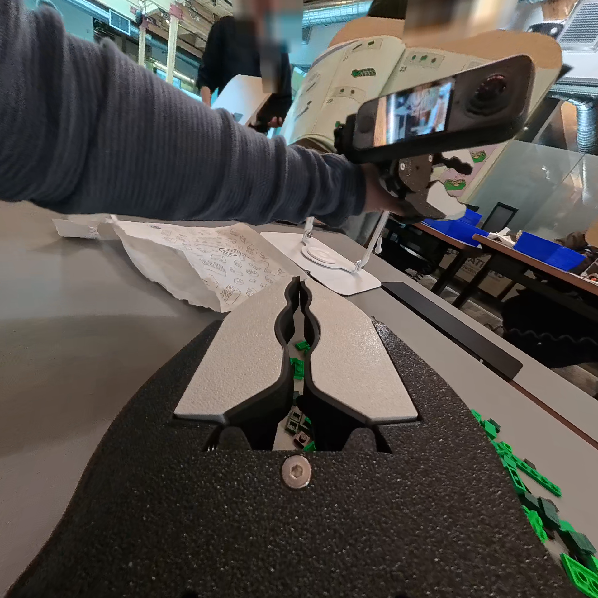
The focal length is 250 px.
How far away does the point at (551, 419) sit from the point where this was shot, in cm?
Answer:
Its depth is about 30.9 centimeters.
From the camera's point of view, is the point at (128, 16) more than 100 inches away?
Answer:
Yes
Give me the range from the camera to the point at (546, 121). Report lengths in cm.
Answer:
It's roughly 286.1 centimeters from the lens.
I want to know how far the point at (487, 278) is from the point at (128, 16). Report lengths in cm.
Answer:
That's roughly 775.2 centimeters.
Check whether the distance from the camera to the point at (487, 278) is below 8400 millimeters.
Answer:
Yes
